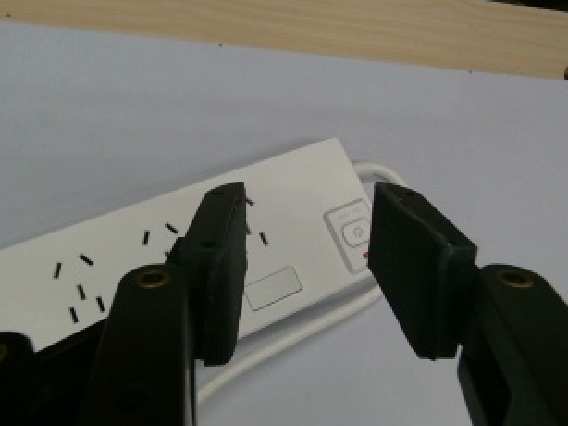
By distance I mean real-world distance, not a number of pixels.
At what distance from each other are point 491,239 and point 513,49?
202 millimetres

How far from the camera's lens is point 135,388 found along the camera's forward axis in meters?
0.051

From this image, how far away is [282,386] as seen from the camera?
0.223 meters

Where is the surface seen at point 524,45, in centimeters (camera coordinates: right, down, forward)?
(22.3, -15.5, 37.1)

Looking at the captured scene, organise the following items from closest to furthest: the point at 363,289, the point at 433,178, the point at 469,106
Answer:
the point at 363,289 → the point at 433,178 → the point at 469,106

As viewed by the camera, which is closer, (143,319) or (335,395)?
(143,319)

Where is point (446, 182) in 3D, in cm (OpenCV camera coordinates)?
(11.5, -2.2, 28.4)

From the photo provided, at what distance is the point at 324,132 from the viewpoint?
0.276 meters

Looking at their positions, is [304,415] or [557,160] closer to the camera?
[304,415]

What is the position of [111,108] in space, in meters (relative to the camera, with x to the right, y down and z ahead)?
(-0.107, -0.065, 0.249)

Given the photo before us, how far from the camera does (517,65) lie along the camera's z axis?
1.185ft

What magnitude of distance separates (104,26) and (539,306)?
0.317 m

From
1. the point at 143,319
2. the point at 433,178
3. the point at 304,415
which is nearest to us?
the point at 143,319

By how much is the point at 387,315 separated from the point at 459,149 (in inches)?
5.38

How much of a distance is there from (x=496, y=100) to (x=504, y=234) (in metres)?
0.110

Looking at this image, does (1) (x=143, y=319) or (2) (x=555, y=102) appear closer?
(1) (x=143, y=319)

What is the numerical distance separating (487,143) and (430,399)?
7.36 inches

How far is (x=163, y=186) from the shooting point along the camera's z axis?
0.792ft

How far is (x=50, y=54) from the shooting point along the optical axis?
0.251 m

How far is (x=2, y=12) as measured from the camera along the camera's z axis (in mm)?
274

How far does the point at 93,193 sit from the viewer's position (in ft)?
0.759

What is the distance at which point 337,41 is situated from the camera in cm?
32.6

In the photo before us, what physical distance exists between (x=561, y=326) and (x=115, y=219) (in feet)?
0.638
